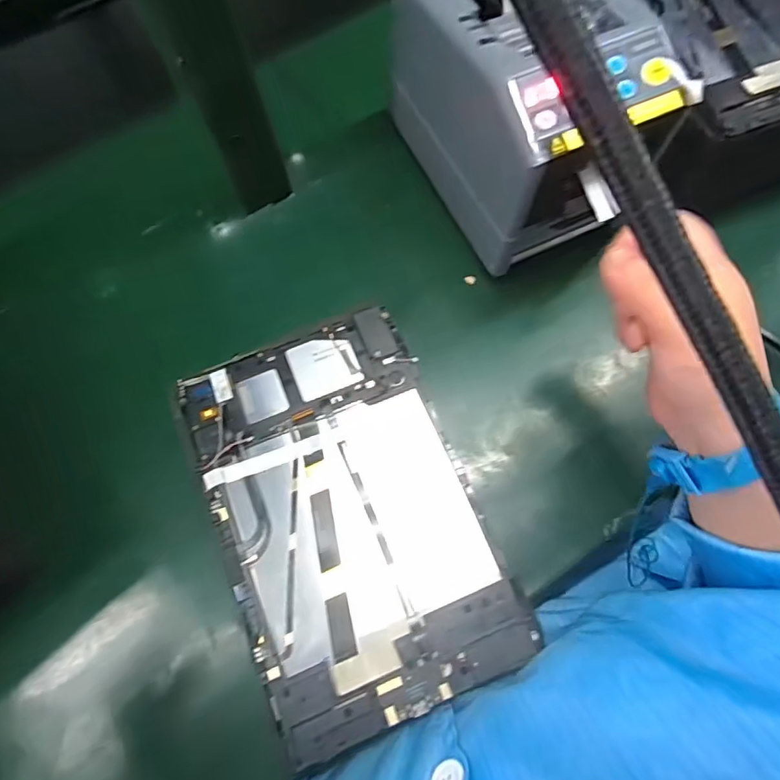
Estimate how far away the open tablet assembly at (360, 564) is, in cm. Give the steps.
Edges: (276, 344), (424, 713)
Actual size: about 23.7 cm
Apparent size = sqrt((424 - 276)^2 + (713 - 344)^2) = 398 px
Focal length: about 520 px
Distance = focal length * actual size / apparent size = 520 * 23.7 / 398 = 31.0 cm
